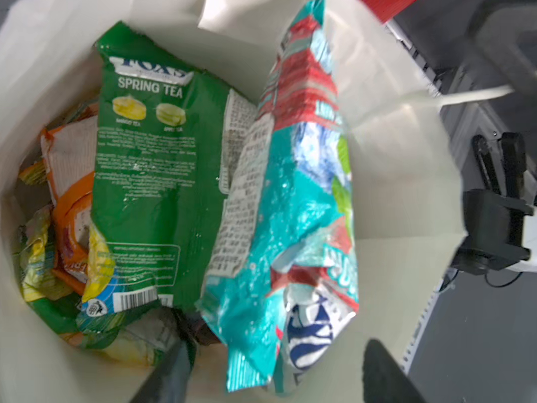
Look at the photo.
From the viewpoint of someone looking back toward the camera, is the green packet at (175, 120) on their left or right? right
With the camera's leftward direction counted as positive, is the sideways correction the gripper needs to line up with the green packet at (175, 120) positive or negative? positive
